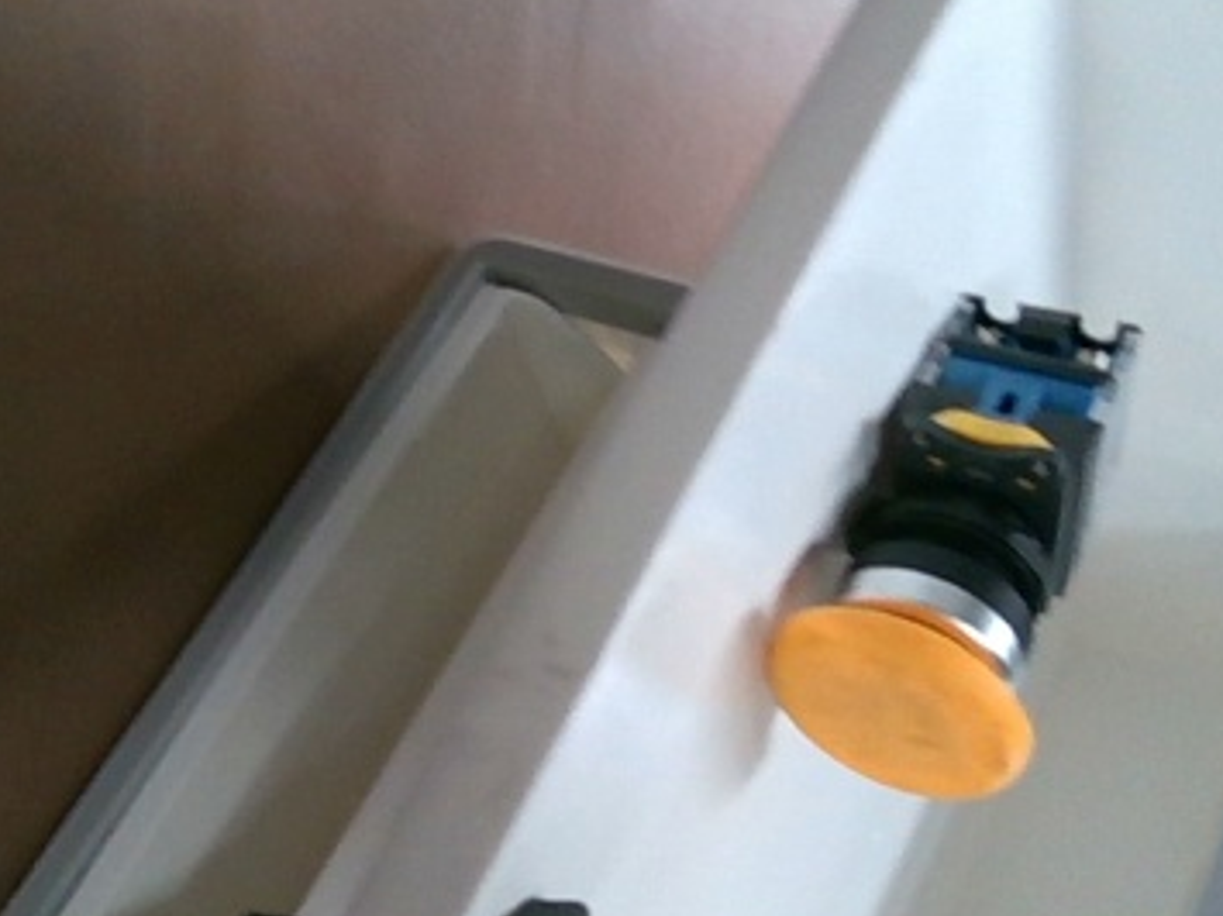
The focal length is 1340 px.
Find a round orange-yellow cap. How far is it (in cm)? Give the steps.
Position in the image: (883, 690)
Endpoints: (775, 633), (1028, 760)
Size in the image = sqrt((1028 - 775)**2 + (760 - 633)**2) = 283 px
Real size ~ 4.2 cm
Distance = focal length * real size / size in the image = 1340 * 4.2 / 283 = 19.9 cm
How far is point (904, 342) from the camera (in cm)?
22.8
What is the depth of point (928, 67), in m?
0.195
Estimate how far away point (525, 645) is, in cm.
16.2
